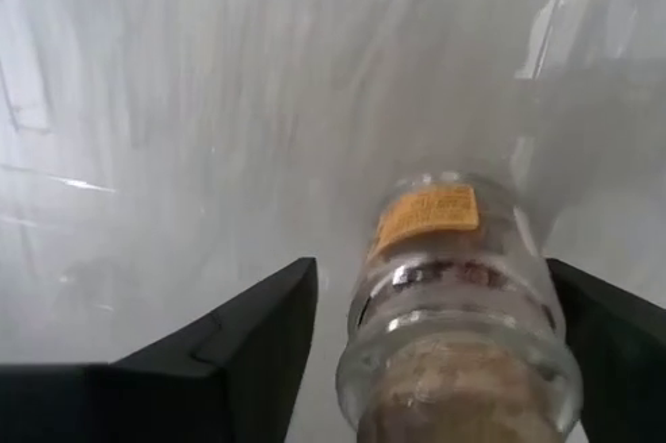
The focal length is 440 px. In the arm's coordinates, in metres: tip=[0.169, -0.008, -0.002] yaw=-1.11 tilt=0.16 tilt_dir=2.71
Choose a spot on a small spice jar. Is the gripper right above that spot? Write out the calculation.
Small spice jar: at (459, 368)
Spot straight below the gripper: (433, 261)
Error right in the image ≈ 0.004 m
Error up in the image ≈ 0.020 m, after correcting for the viewing angle (in raw pixels, the point is below the landing spot)
Image right, in the arm's axes = (cos(yaw), sin(yaw)) = (cos(-1.11), sin(-1.11)) = (0.445, -0.896)
Image up, in the arm's axes = (-sin(yaw), cos(yaw)) = (0.896, 0.445)
Move = error right × image right + error up × image up = 0.004 × (0.445, -0.896) + 0.020 × (0.896, 0.445) = (0.020, 0.005) m
New position = tip + move = (0.169, -0.008) + (0.020, 0.005) = (0.189, -0.003) m
Length of the move = √(0.020² + 0.005²) = 0.021 m
Lined up (within 0.02 m)? 0.021 ≥ 0.02, so no
